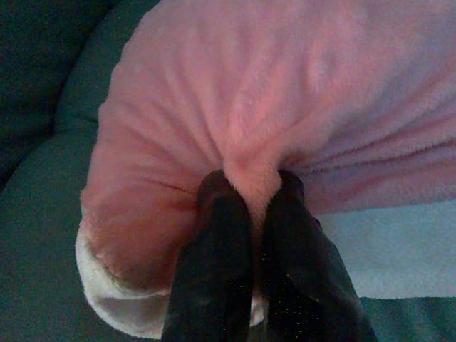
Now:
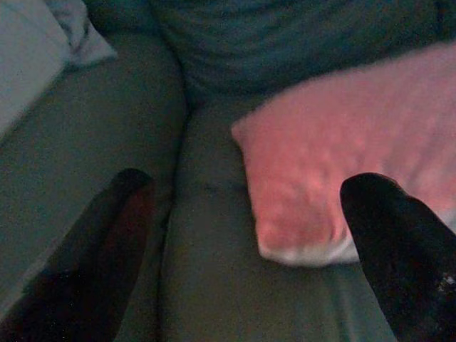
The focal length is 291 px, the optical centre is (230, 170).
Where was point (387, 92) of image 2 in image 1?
out of view
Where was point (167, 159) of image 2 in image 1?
[48, 53]
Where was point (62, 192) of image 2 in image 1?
out of view
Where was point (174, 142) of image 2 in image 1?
[68, 27]
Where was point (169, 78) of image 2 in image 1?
out of view
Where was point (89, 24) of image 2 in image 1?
out of view
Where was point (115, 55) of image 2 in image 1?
out of view
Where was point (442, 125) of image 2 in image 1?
out of view
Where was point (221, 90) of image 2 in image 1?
out of view
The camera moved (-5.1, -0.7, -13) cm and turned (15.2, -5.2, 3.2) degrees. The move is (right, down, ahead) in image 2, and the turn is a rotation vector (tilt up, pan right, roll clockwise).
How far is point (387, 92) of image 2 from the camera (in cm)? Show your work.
Same point in image 1: out of view, so can't triangulate
Depth ≈ 26.0 cm
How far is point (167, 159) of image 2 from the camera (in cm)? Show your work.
Same point in image 1: (48, 53)
Lens distortion: small
With the camera's turn undone = (48, 53) rotated by (-15.2, 5.2, -3.2) degrees = (89, 148)
Parallax in x = 89 - 167 = -78 px
Pixels from centre = 89 - 230 = -141 px
Depth = (focal length · move right - pixels from centre · move ahead) / parallax = (291 · (-5.1) - (-141) · (-13)) / (-78) = (-1484.1 - 1833) / (-78) = -3317.1 / (-78) = 42.5 cm
